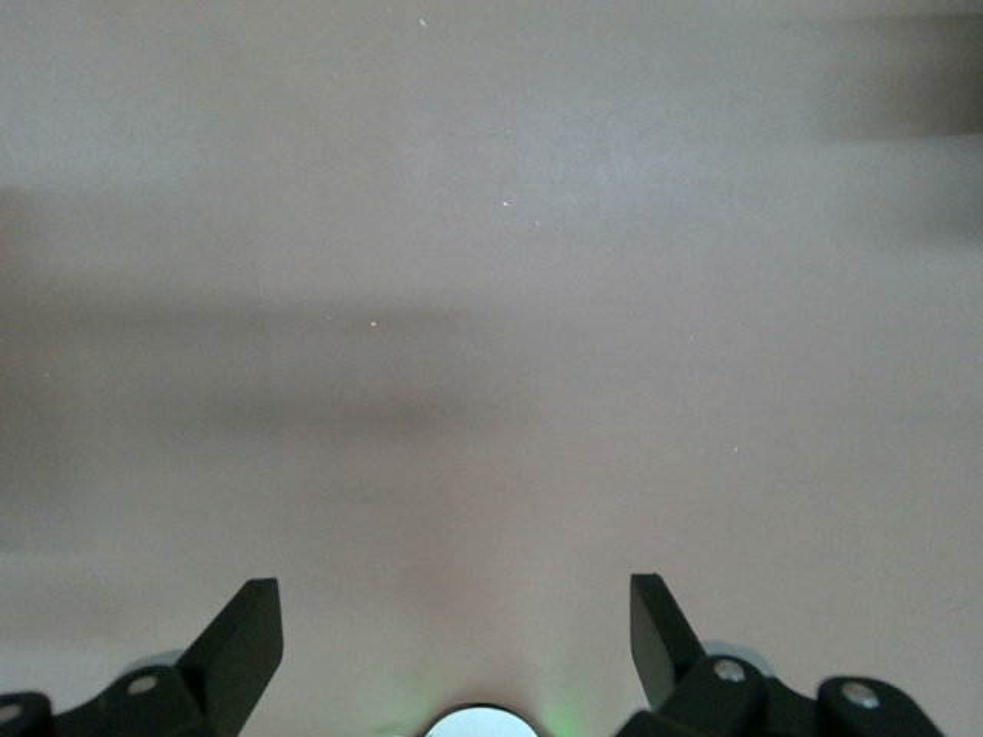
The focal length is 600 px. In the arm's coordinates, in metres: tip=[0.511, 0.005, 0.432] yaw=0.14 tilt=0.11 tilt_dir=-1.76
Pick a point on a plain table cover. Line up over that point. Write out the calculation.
Plain table cover: at (492, 307)
Spot straight below the gripper: (495, 333)
Offset right in the image ≈ -0.004 m
Offset up in the image ≈ 0.025 m
Image right, in the arm's axes = (cos(yaw), sin(yaw)) = (cos(0.14), sin(0.14)) = (0.990, 0.140)
Image up, in the arm's axes = (-sin(yaw), cos(yaw)) = (-0.140, 0.990)
Move = offset right * image right + offset up * image up = -0.004 * (0.990, 0.140) + 0.025 * (-0.140, 0.990) = (-0.007, 0.024) m
Target = tip + move = (0.511, 0.005) + (-0.007, 0.024) = (0.504, 0.029) m
Distance to move = sqrt((-0.007)^2 + 0.024^2) = 0.025 m
Lined up to begin with (within 0.02 m)? 0.025 >= 0.02, so no
